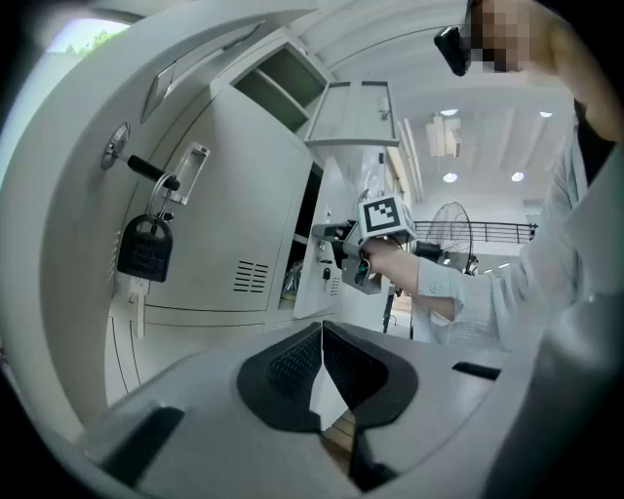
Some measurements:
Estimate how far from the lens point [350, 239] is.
233mm or so.
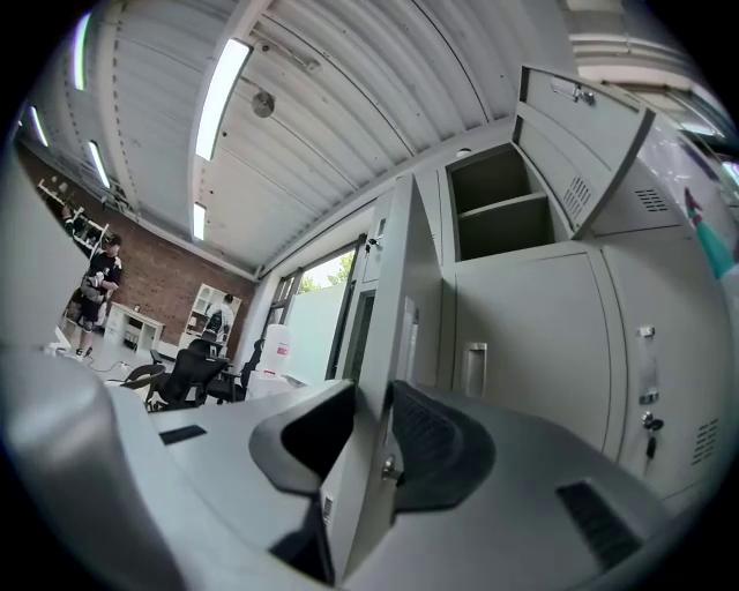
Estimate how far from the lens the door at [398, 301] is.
118mm or so.
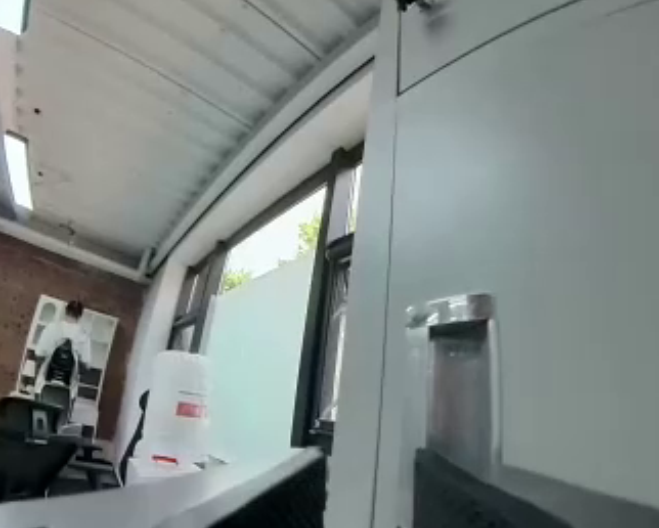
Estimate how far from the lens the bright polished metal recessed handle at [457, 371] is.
103mm or so.
